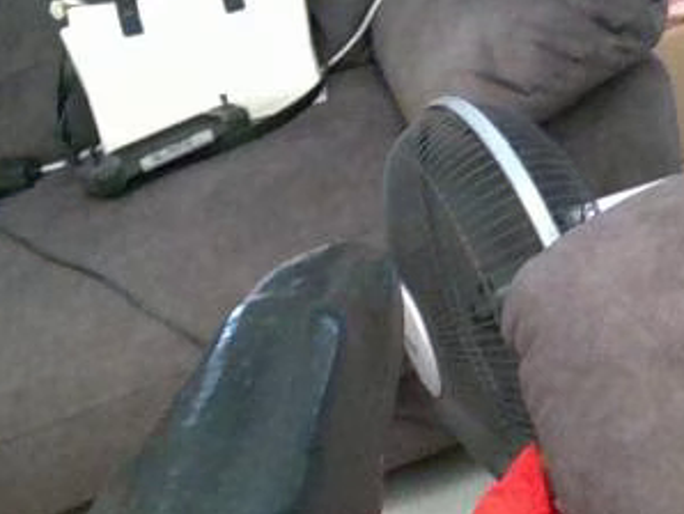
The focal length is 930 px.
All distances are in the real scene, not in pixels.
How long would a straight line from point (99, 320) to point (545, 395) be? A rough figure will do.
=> 0.64m
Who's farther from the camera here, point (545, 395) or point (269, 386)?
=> Point (545, 395)
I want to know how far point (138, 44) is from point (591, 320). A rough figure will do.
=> 0.91m
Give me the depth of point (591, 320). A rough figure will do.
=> 0.43m
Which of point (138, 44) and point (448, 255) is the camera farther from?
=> Point (138, 44)
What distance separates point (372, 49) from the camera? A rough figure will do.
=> 1.32m
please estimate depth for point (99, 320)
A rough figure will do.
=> 0.99m
